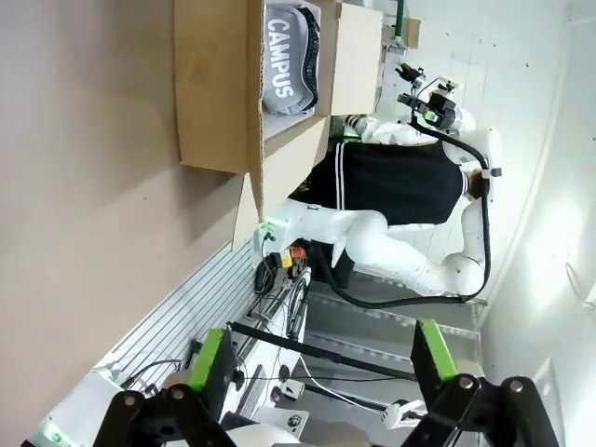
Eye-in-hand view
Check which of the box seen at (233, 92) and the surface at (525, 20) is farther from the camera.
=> the surface at (525, 20)
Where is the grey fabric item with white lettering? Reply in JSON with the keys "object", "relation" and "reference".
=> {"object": "grey fabric item with white lettering", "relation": "in", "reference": "open cardboard box"}
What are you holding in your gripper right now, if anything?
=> I'm not holding anything; my gripper's jaws are open and empty.
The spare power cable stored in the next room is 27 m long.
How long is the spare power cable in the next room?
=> The spare power cable in the next room is 27 m long.
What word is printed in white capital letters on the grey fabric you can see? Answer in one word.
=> CAMPUS
